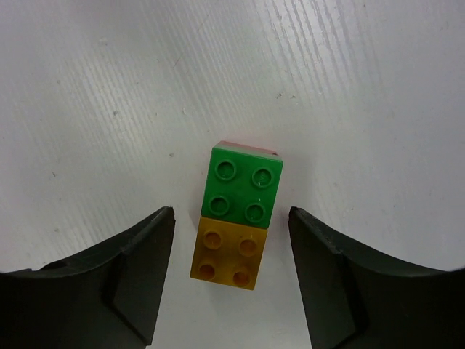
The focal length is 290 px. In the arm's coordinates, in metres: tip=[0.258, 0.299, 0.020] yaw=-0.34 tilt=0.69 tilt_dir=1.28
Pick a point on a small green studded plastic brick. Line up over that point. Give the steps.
Small green studded plastic brick: pixel (244, 174)
Spot straight below the gripper: (230, 213)
Offset right in the picture ≈ 0.007 m
Offset up in the picture ≈ 0.024 m
Picture right, in the arm's axes = (cos(yaw), sin(yaw)) = (cos(-0.34), sin(-0.34)) = (0.943, -0.333)
Picture up, in the arm's axes = (-sin(yaw), cos(yaw)) = (0.333, 0.943)
Move = offset right × picture right + offset up × picture up = 0.007 × (0.943, -0.333) + 0.024 × (0.333, 0.943) = (0.015, 0.020) m
Goal = tip + move = (0.258, 0.299) + (0.015, 0.020) = (0.273, 0.319) m
Distance to move = √(0.015² + 0.020²) = 0.025 m
Lined up before the move (within 0.02 m)? 0.025 ≥ 0.02, so no
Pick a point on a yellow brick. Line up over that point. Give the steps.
Yellow brick: pixel (228, 252)
Spot straight below the gripper: (230, 213)
Offset right in the picture ≈ 0.000 m
Offset up in the picture ≈ -0.013 m
Picture right, in the arm's axes = (cos(yaw), sin(yaw)) = (cos(-0.34), sin(-0.34)) = (0.943, -0.333)
Picture up, in the arm's axes = (-sin(yaw), cos(yaw)) = (0.333, 0.943)
Move = offset right × picture right + offset up × picture up = 0.000 × (0.943, -0.333) + (-0.013) × (0.333, 0.943) = (-0.004, -0.012) m
Goal = tip + move = (0.258, 0.299) + (-0.004, -0.012) = (0.254, 0.287) m
Distance to move = √((-0.004)² + (-0.012)²) = 0.013 m
Lined up before the move (within 0.02 m)? 0.013 < 0.02, so yes
